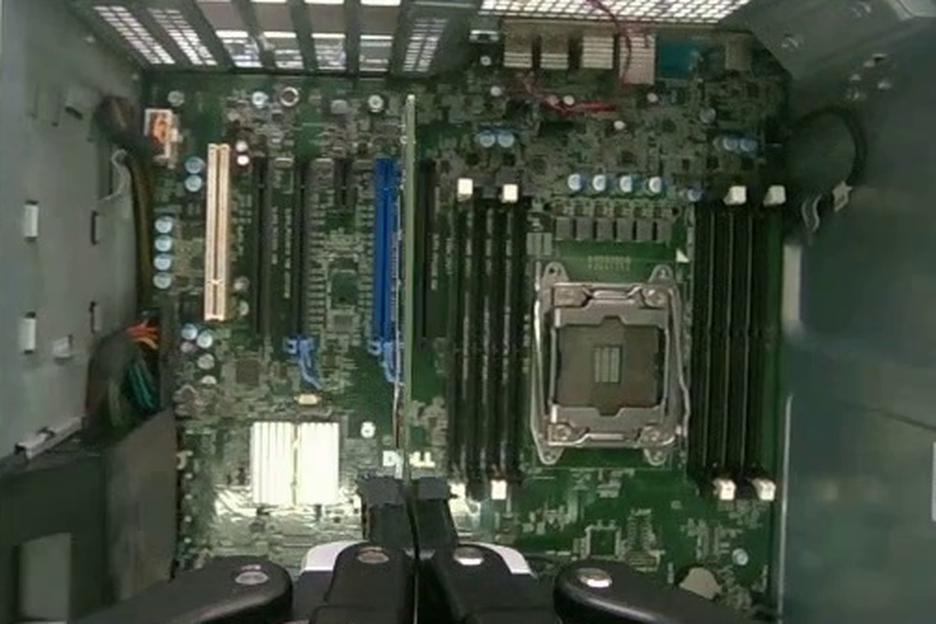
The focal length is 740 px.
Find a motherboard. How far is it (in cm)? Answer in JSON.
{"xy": [494, 280], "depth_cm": 37.0}
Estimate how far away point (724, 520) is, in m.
0.38
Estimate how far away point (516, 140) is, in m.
0.37
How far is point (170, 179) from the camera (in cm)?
36.7
